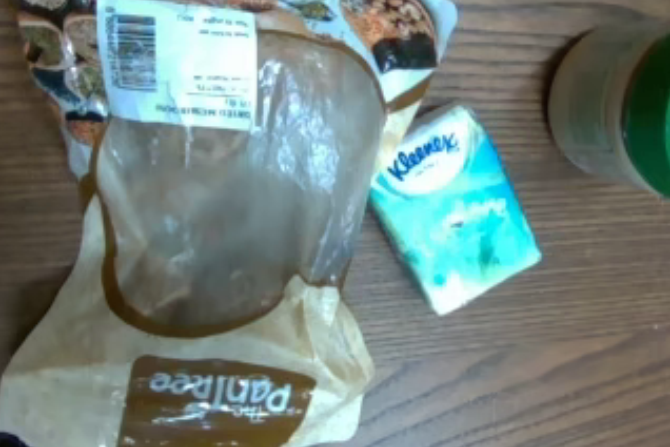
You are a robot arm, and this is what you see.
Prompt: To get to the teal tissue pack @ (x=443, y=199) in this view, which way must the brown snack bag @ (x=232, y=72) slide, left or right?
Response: Right

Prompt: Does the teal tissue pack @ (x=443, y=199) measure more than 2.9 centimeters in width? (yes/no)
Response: Yes

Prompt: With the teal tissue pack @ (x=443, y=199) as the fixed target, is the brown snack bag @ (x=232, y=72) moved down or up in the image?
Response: Down

